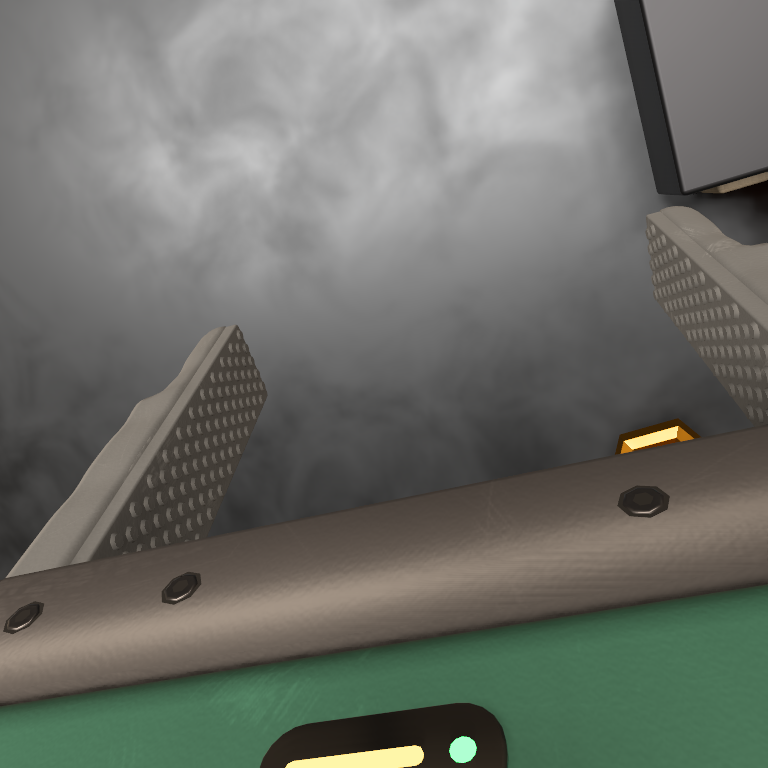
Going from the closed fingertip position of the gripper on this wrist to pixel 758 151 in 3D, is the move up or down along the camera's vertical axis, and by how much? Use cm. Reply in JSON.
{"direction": "up", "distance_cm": 6.3}

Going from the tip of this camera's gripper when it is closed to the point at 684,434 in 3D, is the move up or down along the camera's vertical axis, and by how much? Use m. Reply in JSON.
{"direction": "down", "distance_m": 0.045}

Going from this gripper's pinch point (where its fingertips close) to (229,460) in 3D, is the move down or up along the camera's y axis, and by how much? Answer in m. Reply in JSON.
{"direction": "down", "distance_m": 0.038}

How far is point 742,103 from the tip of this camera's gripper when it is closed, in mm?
146

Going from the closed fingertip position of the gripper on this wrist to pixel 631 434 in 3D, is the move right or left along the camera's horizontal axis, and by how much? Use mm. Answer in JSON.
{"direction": "right", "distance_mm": 115}

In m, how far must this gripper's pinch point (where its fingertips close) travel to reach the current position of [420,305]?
0.199

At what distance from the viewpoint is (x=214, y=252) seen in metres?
0.407

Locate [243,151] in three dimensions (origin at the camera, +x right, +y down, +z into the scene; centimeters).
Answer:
(-8.0, -13.3, 38.5)

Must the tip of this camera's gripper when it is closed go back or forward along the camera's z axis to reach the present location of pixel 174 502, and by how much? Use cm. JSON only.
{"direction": "back", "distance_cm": 4.8}

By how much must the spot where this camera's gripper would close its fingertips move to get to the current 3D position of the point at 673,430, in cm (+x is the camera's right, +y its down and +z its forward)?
(13.2, 4.3, 16.1)

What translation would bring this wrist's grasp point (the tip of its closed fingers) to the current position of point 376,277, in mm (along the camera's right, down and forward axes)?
(-20, -41, 200)

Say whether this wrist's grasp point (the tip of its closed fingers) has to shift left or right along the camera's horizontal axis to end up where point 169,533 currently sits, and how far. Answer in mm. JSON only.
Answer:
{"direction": "left", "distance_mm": 57}

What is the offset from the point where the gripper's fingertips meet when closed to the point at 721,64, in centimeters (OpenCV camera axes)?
(10.3, -9.2, 5.2)

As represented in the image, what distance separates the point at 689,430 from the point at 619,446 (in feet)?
0.115

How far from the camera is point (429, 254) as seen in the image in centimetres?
37.2

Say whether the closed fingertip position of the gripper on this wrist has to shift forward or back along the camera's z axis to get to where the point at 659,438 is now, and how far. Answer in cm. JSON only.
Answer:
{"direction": "forward", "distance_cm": 16.3}

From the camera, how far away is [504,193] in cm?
35.3

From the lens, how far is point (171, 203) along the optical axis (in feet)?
1.333

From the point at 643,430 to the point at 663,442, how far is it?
0.038ft
